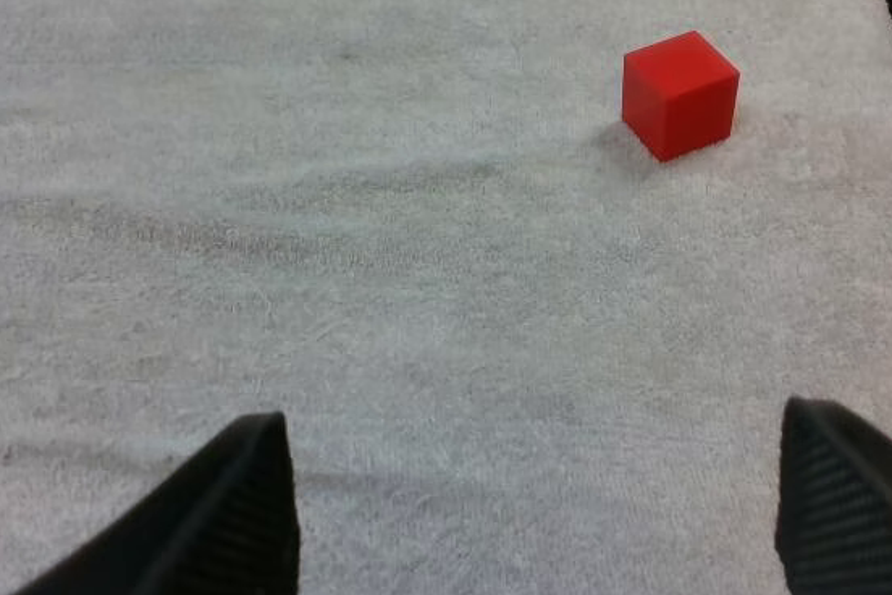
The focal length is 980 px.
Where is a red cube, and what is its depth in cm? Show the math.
Location: (677, 81)
Edge pixels: (622, 116), (737, 72)
Apparent size = √((737 - 622)² + (116 - 72)²) = 123 px
Real size ≈ 6.1 cm
Depth = focal length · real size / apparent size = 980 · 6.1 / 123 = 48.6 cm
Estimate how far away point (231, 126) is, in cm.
50.9
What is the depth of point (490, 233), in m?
0.45
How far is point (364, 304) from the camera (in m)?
0.42
